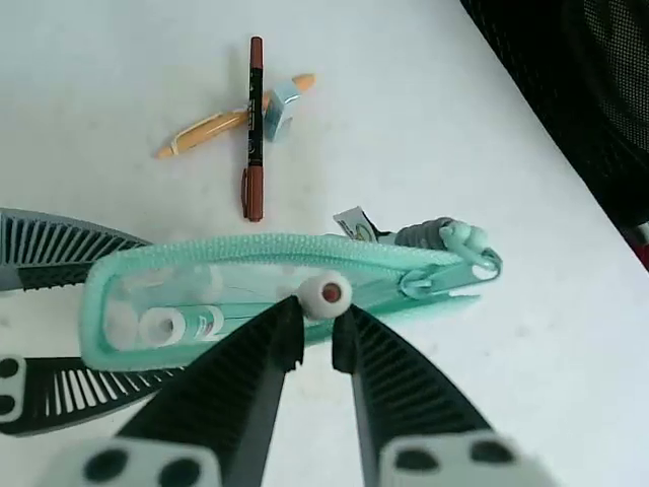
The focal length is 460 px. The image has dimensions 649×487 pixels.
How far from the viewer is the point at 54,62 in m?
0.30

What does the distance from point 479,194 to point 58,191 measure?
0.30 m

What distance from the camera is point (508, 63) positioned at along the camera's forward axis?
408 millimetres

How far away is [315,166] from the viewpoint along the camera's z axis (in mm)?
338

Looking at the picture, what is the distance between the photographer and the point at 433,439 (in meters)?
0.08

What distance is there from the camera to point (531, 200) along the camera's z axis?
0.39 meters

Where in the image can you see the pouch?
[224,290]

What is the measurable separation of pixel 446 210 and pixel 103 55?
0.27 meters

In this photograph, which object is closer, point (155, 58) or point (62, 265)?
point (62, 265)

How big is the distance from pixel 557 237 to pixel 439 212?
112 mm

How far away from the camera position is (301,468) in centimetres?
31.4

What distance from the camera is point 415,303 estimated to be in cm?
16.1

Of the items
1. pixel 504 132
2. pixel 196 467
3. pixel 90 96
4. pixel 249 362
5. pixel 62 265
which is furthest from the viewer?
pixel 504 132

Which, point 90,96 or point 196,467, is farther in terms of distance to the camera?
point 90,96

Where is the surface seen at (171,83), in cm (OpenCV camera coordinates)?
(-11.1, -11.0, 31.6)

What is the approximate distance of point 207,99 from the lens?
322 mm

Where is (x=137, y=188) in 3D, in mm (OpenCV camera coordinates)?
(-129, -37, 302)

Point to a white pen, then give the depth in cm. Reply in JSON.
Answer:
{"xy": [327, 296], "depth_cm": 13.0}

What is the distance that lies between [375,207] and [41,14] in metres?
0.26
